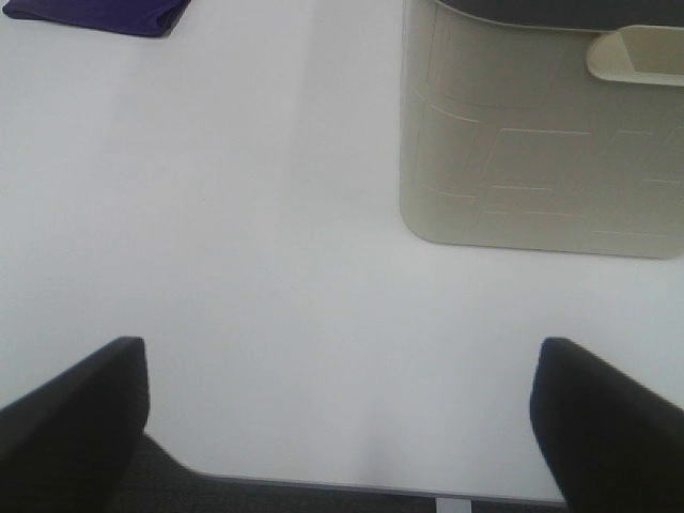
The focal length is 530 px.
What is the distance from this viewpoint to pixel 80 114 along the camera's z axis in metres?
0.460

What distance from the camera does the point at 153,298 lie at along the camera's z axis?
0.366 meters

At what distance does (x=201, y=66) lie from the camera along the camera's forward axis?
49.7cm

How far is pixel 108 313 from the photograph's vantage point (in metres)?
0.359

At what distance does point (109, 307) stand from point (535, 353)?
283 mm

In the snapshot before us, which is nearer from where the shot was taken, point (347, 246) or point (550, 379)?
point (550, 379)

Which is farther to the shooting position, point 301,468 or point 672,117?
point 301,468

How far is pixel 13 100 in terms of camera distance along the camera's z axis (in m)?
0.468

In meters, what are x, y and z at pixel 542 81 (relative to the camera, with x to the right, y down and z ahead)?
(0.092, -0.072, 0.247)

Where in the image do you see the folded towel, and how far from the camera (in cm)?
(97, 16), 52.8 cm

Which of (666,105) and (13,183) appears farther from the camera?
(13,183)

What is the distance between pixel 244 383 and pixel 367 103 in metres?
0.265

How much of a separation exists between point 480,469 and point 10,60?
0.521 m

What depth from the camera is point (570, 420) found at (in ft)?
0.347

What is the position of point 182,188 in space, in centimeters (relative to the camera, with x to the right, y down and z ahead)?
(-12.5, -3.9, 41.8)

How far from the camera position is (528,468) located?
12.18 inches

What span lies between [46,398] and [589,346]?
0.338 m

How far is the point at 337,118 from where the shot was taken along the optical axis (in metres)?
0.463
